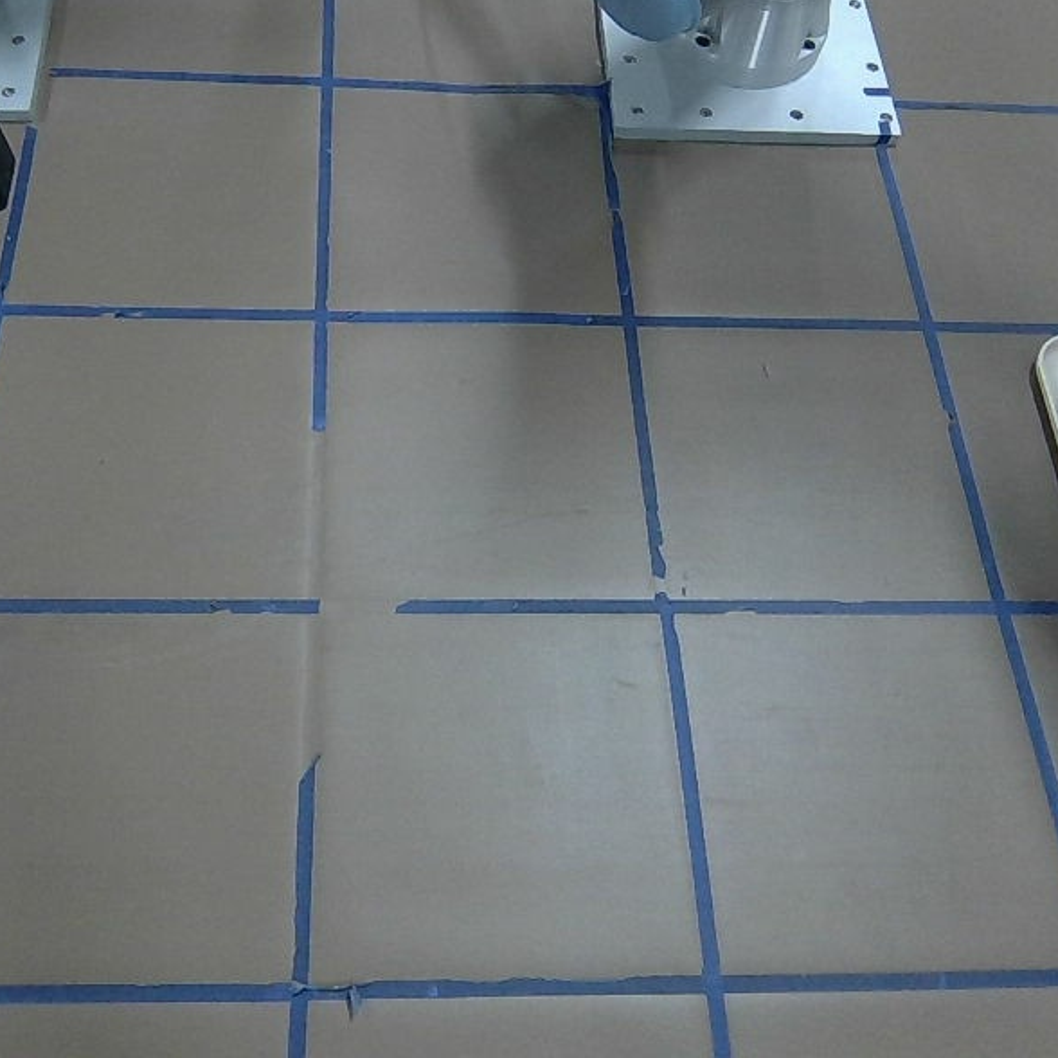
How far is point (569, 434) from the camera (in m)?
0.933
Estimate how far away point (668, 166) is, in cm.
106.1
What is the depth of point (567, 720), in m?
0.823
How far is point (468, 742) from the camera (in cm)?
80.8
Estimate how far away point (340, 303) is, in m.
0.979
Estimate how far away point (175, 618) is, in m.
0.841
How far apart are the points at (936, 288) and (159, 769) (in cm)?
70.0
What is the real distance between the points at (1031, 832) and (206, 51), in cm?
87.6
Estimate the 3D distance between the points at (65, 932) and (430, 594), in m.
0.309
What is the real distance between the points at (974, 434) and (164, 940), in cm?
67.3
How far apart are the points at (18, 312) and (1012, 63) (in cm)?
90.3
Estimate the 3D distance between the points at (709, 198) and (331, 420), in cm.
37.7
